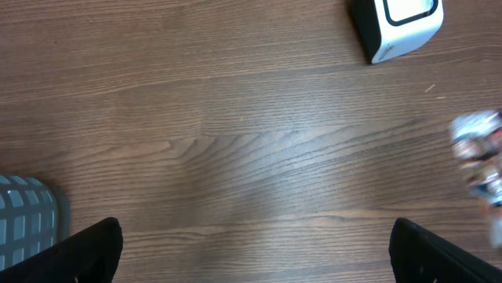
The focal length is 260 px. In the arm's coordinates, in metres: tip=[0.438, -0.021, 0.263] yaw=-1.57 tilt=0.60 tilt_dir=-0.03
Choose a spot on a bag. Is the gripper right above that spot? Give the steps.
Bag: at (478, 157)
Where the gripper would land: (247, 193)
Error right in the image ~ 0.336 m
Error up in the image ~ 0.054 m
Image right, in the arm's axes = (cos(yaw), sin(yaw)) = (cos(-1.57), sin(-1.57)) = (0.001, -1.000)
Image up, in the arm's axes = (-sin(yaw), cos(yaw)) = (1.000, 0.001)
Move = error right * image right + error up * image up = 0.336 * (0.001, -1.000) + 0.054 * (1.000, 0.001) = (0.054, -0.336) m
New position = tip + move = (0.438, -0.021) + (0.054, -0.336) = (0.492, -0.357) m
Distance to move = sqrt(0.054**2 + (-0.336)**2) = 0.340 m
Lined up (within 0.02 m)? 0.340 >= 0.02, so no
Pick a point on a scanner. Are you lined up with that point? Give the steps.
Scanner: at (396, 23)
Where the gripper would land: (247, 193)
Error right in the image ~ 0.186 m
Error up in the image ~ 0.217 m
Image right, in the arm's axes = (cos(yaw), sin(yaw)) = (cos(-1.57), sin(-1.57)) = (0.001, -1.000)
Image up, in the arm's axes = (-sin(yaw), cos(yaw)) = (1.000, 0.001)
Move = error right * image right + error up * image up = 0.186 * (0.001, -1.000) + 0.217 * (1.000, 0.001) = (0.217, -0.186) m
New position = tip + move = (0.438, -0.021) + (0.217, -0.186) = (0.655, -0.207) m
Distance to move = sqrt(0.217**2 + (-0.186)**2) = 0.286 m
Lined up (within 0.02 m)? 0.286 >= 0.02, so no
